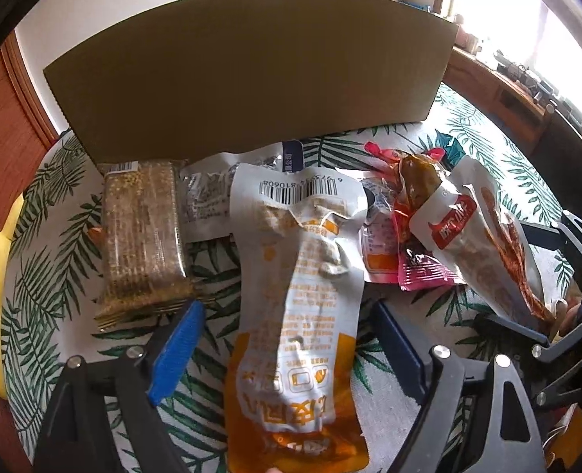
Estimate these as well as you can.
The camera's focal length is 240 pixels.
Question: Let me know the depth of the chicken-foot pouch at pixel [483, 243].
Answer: 10.4 cm.

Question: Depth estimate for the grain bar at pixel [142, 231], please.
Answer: 10.1 cm.

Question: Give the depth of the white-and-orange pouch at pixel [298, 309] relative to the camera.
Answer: 9.2 cm.

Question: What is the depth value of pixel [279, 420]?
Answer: 7.5 cm.

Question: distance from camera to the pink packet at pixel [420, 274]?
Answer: 11.3 cm.

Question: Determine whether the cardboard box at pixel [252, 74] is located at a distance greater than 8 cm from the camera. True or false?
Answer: True.

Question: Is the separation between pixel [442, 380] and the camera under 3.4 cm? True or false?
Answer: False.

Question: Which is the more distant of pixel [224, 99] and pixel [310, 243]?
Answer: Pixel [224, 99].

